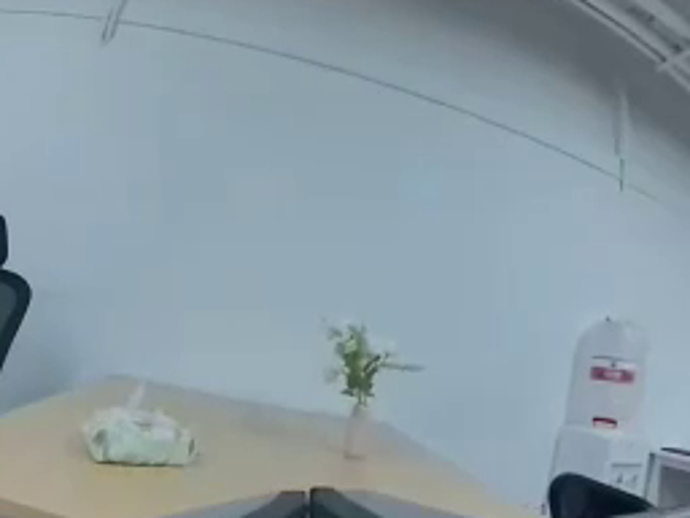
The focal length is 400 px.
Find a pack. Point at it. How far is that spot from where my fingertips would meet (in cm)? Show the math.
Where the fingertips would meet: pixel (335, 488), depth: about 11.0 cm
Pack: pixel (136, 433), depth: about 56.8 cm
Forward = object depth - fingertip depth = 56.8 - 11.0 = 45.8 cm
Right of the fingertips: about -26.5 cm
Down from the fingertips: about 14.5 cm
Distance = sqrt(forward^2 + right^2 + down^2) = sqrt(45.8^2 + (-26.5)^2 + 14.5^2) = 54.9 cm
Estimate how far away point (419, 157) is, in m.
1.59
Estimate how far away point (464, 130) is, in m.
1.64
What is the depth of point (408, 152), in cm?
157.9
